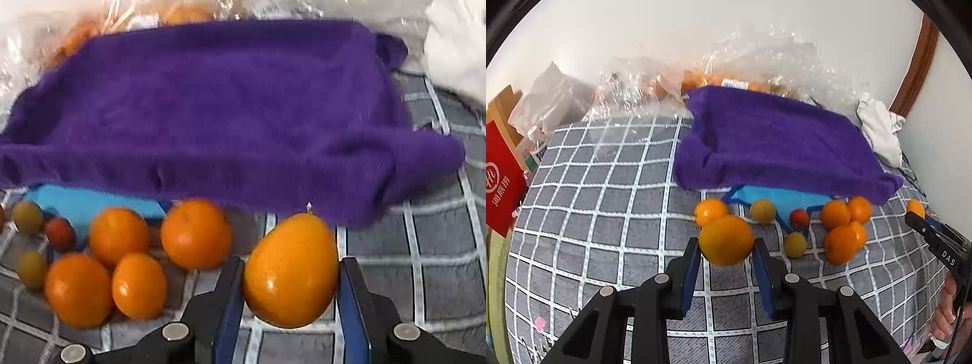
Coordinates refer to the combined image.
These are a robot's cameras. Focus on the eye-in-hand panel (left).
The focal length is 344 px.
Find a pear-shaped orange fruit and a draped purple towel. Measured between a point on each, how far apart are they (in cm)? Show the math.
Pear-shaped orange fruit: pixel (290, 272), depth ≈ 10.3 cm
Draped purple towel: pixel (217, 113), depth ≈ 27.8 cm
Difference in the image plane ≈ 10.4 cm
Depth difference = 27.8 − 10.3 = 17.5 cm
Straight-line distance = √(difference in the image plane² + depth difference²) = √(10.4² + 17.5²) = 20.4 cm
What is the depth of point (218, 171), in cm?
20.3
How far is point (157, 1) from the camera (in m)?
0.399
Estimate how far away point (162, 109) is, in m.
0.289
